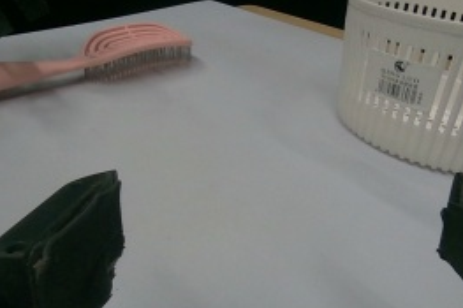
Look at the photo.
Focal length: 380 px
distance camera to the unreadable barcode label at (402, 80) (cm) = 24.7
the unreadable barcode label at (402, 80) est. width (cm) = 2.5
estimated depth of the pink hairbrush at (125, 50) (cm) = 38.6
